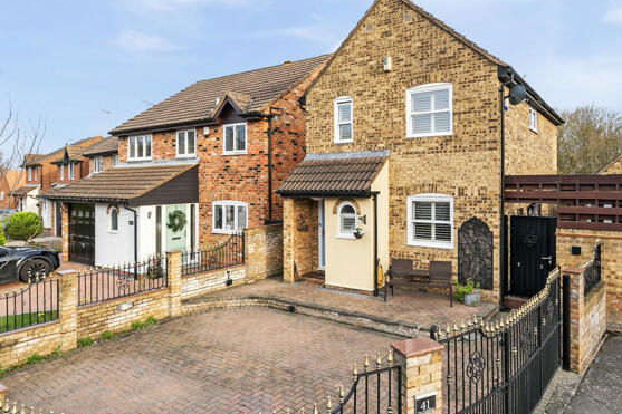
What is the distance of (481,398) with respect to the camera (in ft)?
16.6

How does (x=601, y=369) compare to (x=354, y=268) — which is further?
(x=354, y=268)

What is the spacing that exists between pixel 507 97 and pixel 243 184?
951 centimetres

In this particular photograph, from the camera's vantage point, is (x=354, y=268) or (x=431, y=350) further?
(x=354, y=268)

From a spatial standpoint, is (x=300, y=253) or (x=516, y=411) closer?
(x=516, y=411)

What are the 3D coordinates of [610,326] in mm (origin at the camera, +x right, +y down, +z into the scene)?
(6914, 2752, 9306)

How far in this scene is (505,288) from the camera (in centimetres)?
1059

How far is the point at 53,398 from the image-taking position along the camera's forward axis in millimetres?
7808

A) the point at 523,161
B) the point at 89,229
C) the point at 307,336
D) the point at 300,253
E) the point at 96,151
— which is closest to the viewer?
the point at 307,336

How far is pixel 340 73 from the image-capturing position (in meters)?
13.4

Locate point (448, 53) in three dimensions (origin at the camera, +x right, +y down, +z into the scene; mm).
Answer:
(3676, -4090, 10984)

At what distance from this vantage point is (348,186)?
471 inches

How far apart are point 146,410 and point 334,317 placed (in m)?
4.83

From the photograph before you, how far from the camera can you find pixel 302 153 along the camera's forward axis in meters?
16.9

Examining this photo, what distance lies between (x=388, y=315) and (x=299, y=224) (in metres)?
4.99

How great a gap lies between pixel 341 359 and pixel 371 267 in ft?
12.7

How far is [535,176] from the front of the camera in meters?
9.81

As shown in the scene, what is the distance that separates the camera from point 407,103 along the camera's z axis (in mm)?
11880

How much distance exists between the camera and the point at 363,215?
39.8ft

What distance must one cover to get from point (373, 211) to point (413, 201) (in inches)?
46.9

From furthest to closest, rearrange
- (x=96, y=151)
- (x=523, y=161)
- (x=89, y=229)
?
1. (x=96, y=151)
2. (x=89, y=229)
3. (x=523, y=161)

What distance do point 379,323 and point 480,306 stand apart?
2.66 meters

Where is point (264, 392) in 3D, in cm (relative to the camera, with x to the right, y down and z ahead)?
(-67, 292, 731)
